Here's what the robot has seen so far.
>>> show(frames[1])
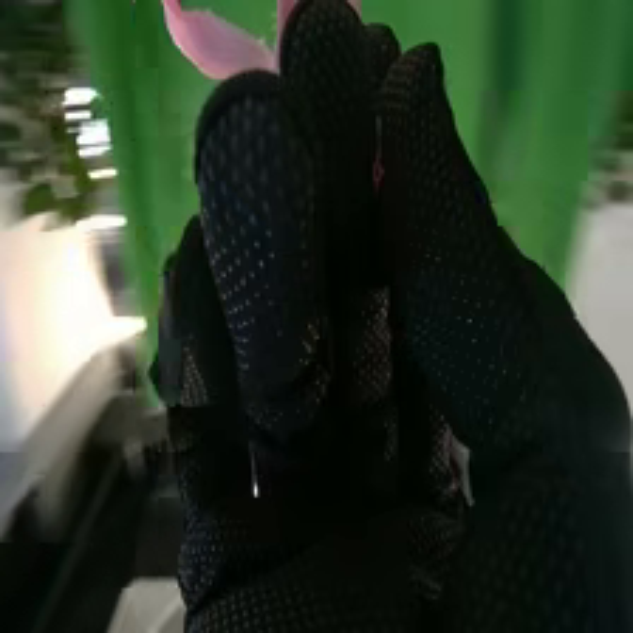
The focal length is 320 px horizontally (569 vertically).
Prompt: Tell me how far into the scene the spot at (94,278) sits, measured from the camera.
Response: 3.26 meters

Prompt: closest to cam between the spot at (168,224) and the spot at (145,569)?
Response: the spot at (168,224)

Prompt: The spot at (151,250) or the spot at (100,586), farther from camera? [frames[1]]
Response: the spot at (100,586)

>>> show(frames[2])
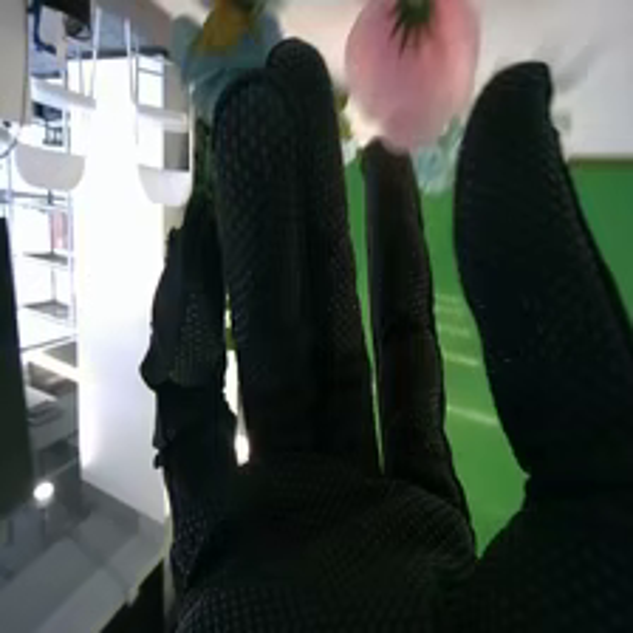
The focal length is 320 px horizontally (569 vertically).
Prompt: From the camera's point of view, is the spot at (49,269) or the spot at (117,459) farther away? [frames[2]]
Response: the spot at (49,269)

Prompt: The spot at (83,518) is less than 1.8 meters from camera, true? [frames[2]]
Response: no

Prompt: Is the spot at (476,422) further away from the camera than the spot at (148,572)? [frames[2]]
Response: no

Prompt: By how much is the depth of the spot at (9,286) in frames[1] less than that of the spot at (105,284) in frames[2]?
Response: 0.48 meters

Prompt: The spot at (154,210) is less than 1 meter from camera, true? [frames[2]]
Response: no

